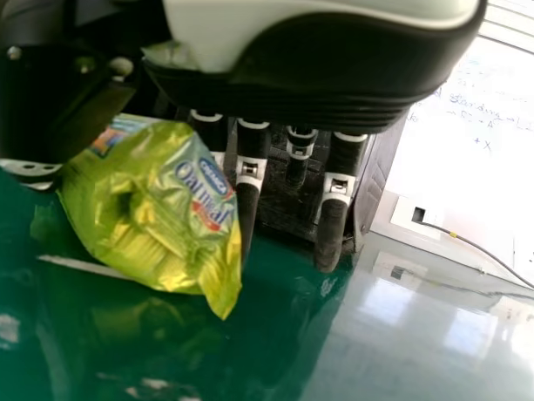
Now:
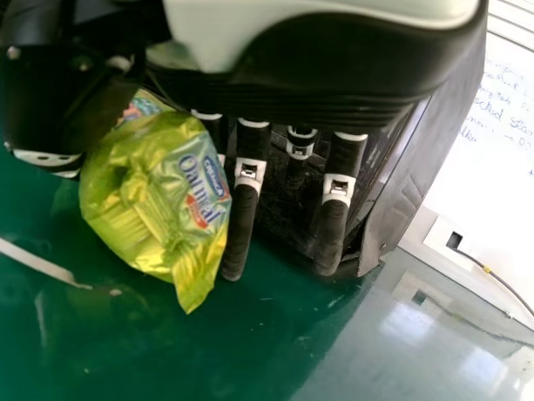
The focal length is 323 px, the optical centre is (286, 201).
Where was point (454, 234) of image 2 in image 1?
[417, 209]
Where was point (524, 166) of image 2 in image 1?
[470, 136]
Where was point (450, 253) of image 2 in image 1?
[417, 226]
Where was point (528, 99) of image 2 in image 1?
[463, 74]
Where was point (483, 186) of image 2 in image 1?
[435, 160]
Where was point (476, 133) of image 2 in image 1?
[420, 114]
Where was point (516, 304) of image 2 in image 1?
[486, 260]
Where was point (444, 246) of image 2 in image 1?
[410, 221]
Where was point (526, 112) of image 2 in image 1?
[463, 87]
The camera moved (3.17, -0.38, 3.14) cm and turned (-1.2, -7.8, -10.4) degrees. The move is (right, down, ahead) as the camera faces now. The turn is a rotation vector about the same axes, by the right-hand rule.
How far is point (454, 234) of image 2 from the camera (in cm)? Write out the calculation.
Same point in image 1: (417, 209)
Lens distortion: too large to triangulate
Depth ≈ 62.8 cm
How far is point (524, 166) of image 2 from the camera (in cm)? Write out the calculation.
Same point in image 1: (470, 136)
Lens distortion: too large to triangulate
Depth ≈ 59.8 cm
